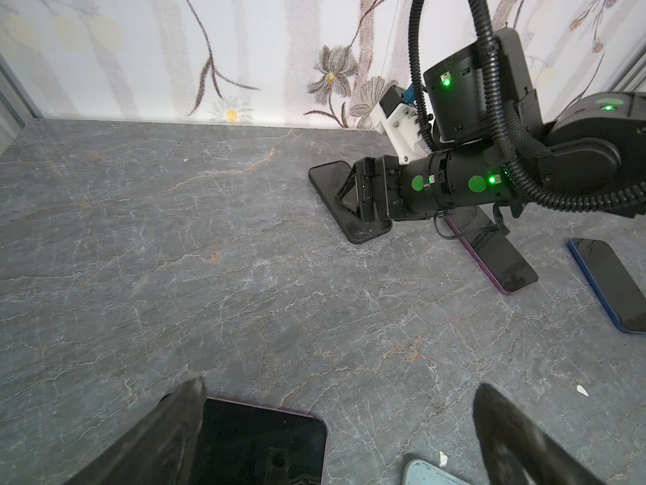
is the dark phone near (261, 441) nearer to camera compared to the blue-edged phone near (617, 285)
yes

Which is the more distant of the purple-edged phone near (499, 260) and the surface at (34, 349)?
the purple-edged phone near (499, 260)

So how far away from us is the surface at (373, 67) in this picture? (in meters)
approx. 0.504 meters

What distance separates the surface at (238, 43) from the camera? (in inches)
approx. 17.6 inches

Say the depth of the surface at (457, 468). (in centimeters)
approx. 23.9 centimeters

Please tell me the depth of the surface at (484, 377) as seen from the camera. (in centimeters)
approx. 28.6 centimeters

